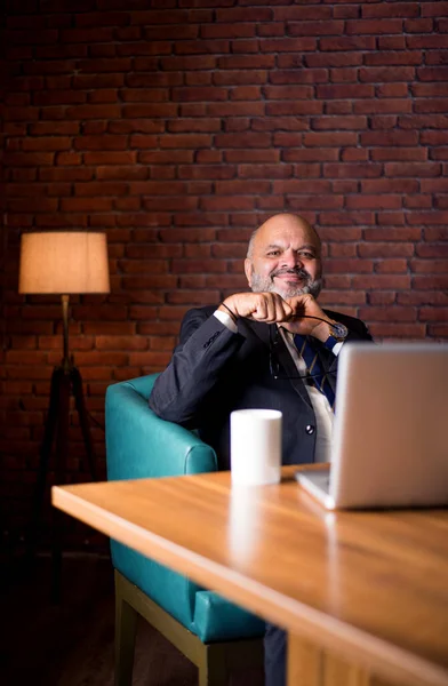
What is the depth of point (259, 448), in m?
1.36
